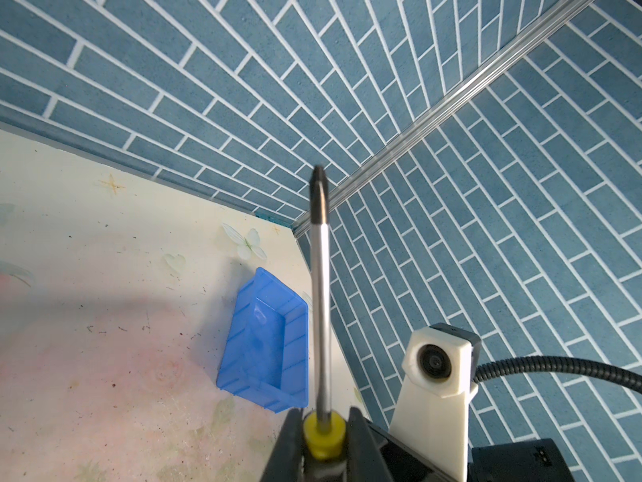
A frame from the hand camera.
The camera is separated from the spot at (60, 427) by 9 inches.
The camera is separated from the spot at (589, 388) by 19 inches.
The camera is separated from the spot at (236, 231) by 23 inches.
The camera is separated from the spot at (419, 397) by 6 inches.
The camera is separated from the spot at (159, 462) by 11 inches.
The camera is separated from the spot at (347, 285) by 30 inches.
